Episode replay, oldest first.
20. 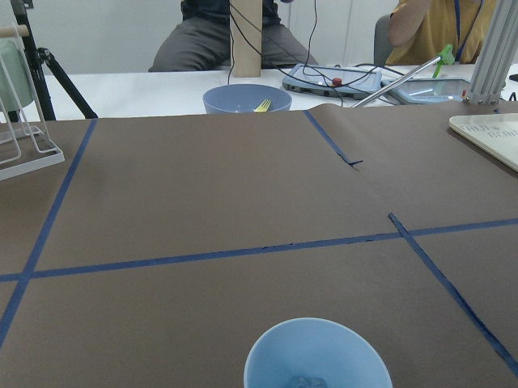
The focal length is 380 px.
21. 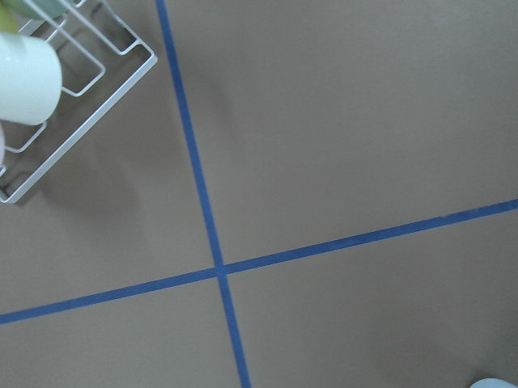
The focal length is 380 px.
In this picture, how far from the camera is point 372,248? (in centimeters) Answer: 38.5 centimeters
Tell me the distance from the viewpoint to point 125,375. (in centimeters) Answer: 39.2 centimeters
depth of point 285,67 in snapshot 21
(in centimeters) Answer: 40.4 centimeters
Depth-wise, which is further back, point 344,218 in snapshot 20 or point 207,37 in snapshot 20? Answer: point 207,37 in snapshot 20
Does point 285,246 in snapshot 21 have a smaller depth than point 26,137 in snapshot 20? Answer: yes
